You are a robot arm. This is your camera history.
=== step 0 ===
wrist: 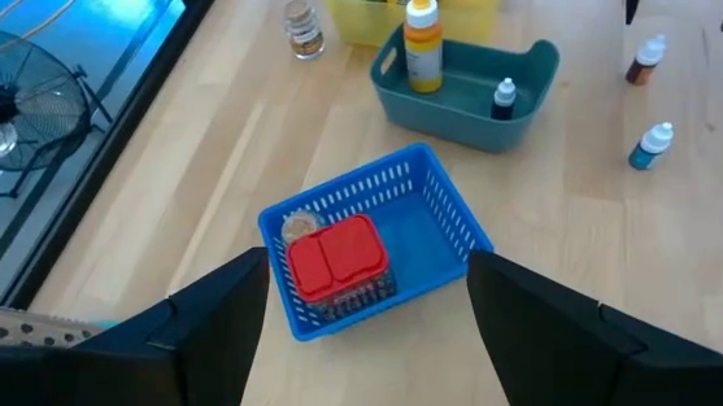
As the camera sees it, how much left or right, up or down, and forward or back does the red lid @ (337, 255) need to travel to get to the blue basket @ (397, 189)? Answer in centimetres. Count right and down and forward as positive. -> 5.5, -4.5, 9.2
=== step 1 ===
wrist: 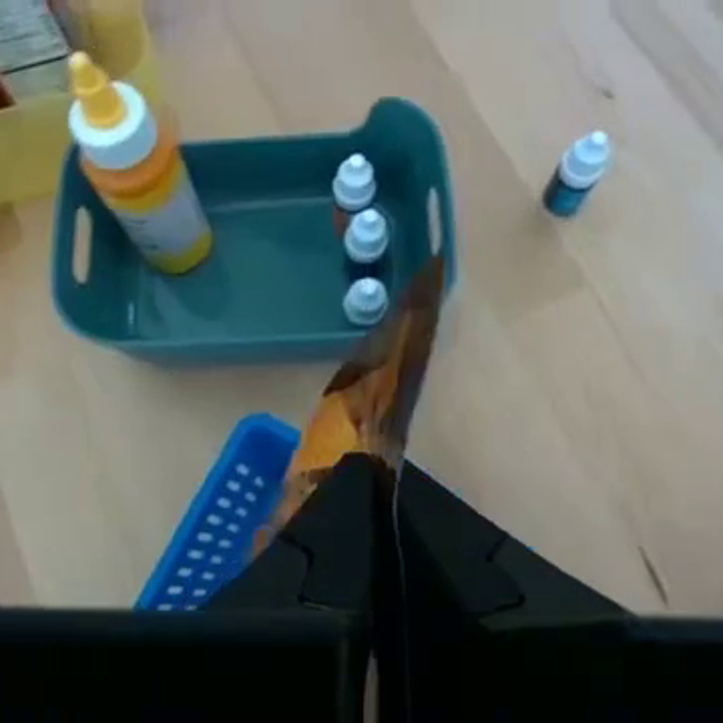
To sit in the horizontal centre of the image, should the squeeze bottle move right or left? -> right
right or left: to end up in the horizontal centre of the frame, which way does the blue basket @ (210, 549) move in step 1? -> right
